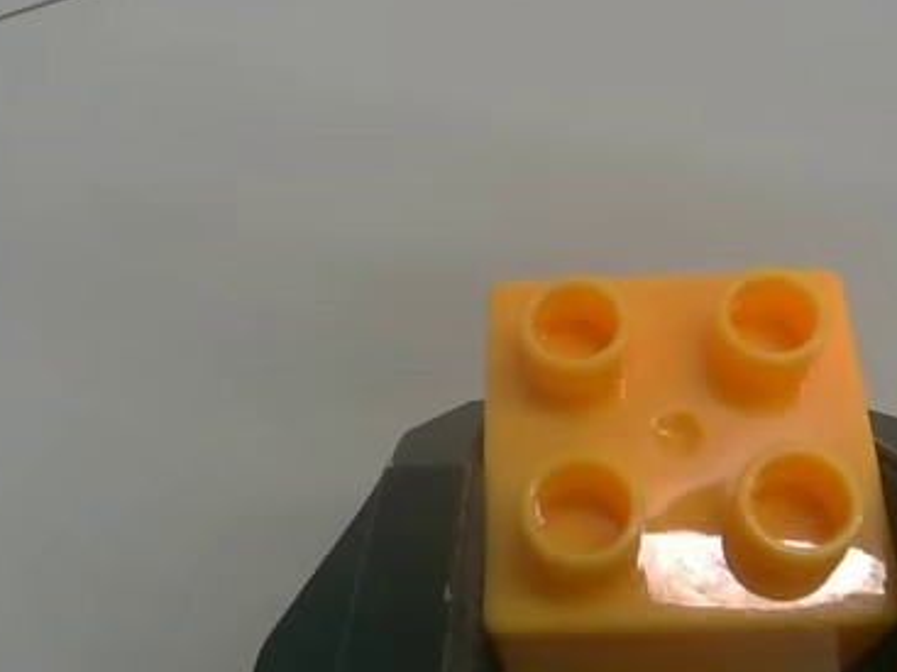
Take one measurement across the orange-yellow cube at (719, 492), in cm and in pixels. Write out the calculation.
Real span ≈ 3.1 cm
Edge pixels: (488, 500), (881, 487)
Span in the image = √((881 − 488)² + (500 − 487)²) = 393 px
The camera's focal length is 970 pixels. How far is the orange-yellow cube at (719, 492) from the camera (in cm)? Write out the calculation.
Distance = focal length × real span / span in the image = 970 × 3.1 / 393 = 7.7 cm
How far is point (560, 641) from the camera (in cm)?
7.3
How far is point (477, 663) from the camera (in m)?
0.069
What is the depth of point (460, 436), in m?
0.084
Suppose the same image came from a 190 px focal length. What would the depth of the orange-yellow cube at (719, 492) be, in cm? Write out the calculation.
Distance = focal length × real span / span in the image = 190 × 3.1 / 393 = 1.5 cm
